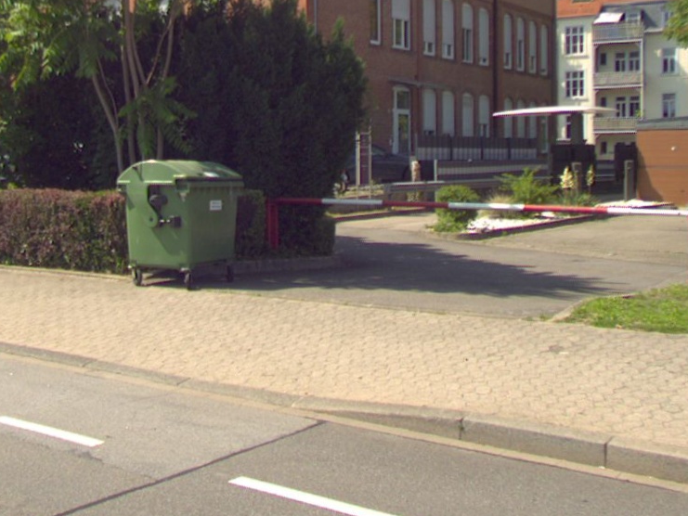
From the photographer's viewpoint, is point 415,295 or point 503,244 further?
point 503,244

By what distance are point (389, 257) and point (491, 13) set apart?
34121 mm

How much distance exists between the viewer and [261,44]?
13.2 metres

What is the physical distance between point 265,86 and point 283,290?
510 centimetres

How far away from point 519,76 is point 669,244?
32.8 metres

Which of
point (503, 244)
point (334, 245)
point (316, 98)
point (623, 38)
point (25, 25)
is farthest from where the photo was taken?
point (623, 38)

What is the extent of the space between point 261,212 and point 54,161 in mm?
3996

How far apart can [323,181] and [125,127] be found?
3158 mm

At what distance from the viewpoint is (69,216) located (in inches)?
455

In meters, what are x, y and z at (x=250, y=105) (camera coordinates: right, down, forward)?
(-1.33, -2.12, 13.15)

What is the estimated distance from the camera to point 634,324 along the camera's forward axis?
26.3 feet

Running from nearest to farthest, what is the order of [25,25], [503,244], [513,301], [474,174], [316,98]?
[513,301], [25,25], [316,98], [503,244], [474,174]

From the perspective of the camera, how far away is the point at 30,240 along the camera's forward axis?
12.0 metres

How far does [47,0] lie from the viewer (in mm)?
12436

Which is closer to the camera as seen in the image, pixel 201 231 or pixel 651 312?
pixel 651 312

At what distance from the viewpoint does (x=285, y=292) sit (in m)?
10.3

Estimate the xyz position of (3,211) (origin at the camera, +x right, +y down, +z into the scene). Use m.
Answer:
(-4.70, -0.59, 12.28)

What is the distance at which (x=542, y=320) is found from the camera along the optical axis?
8384 millimetres

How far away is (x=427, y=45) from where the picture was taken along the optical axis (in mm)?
42313

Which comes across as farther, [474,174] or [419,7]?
[419,7]

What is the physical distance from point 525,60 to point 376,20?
1571cm

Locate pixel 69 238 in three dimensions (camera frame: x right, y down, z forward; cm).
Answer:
(-354, -22, 1164)

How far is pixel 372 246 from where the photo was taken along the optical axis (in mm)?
18527
